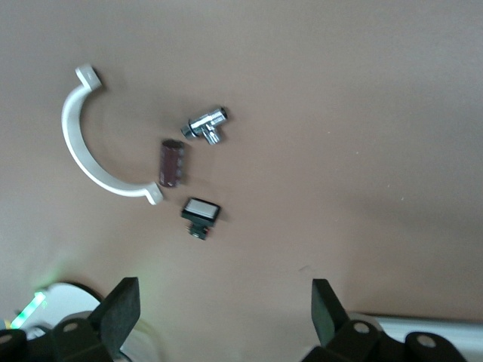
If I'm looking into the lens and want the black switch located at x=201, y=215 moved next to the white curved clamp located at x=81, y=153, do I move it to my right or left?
Right.
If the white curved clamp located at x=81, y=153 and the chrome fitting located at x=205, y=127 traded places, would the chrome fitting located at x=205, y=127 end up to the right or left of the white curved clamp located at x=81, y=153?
Left.
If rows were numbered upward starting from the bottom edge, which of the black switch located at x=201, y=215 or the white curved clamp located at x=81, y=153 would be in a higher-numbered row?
The white curved clamp.
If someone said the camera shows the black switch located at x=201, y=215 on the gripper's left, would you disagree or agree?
Agree.
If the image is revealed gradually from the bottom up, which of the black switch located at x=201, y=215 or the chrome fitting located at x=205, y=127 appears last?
The chrome fitting.
